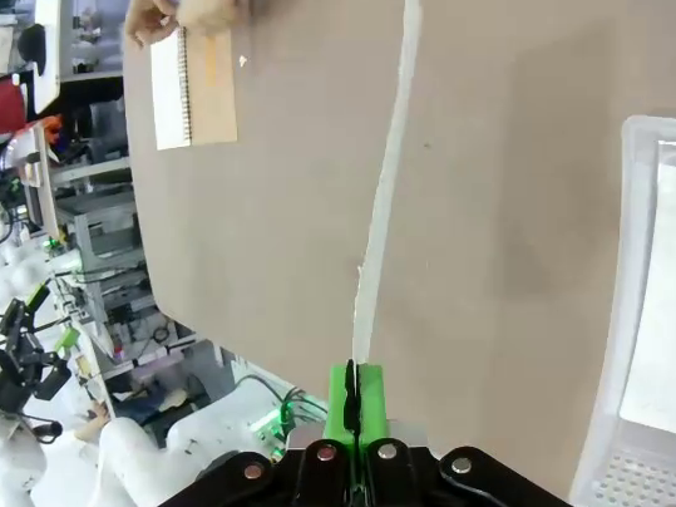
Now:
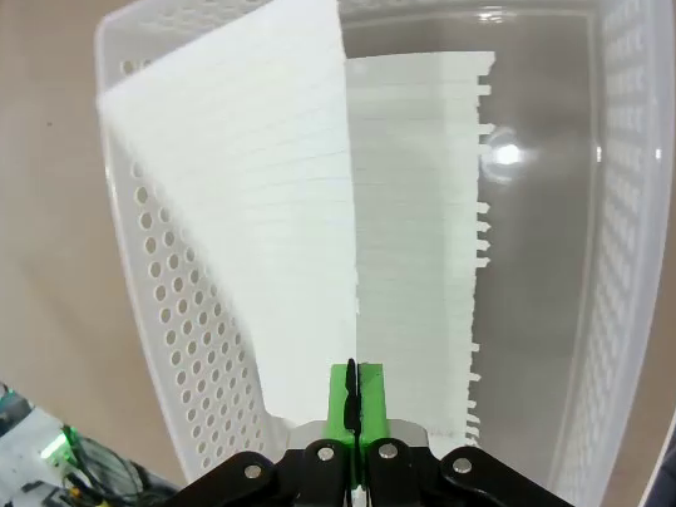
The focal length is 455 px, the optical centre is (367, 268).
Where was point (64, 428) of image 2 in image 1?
[279, 405]
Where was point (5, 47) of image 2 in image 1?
[349, 54]
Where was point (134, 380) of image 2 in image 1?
[474, 381]
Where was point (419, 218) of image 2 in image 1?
out of view
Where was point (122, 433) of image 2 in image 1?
[425, 424]
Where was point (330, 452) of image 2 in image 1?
on the gripper
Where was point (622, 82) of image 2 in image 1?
out of view
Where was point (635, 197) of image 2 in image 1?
out of view
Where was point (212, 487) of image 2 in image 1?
on the gripper
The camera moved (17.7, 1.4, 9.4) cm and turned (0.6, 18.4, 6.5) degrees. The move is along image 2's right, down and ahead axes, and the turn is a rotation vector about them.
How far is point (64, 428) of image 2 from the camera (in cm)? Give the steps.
In image 1: (279, 405)
Lens distortion: too large to triangulate
Depth by eye ≈ 75.3 cm
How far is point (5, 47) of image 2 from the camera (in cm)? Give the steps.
In image 1: (349, 54)
Lens distortion: too large to triangulate
Depth by eye ≈ 30.2 cm
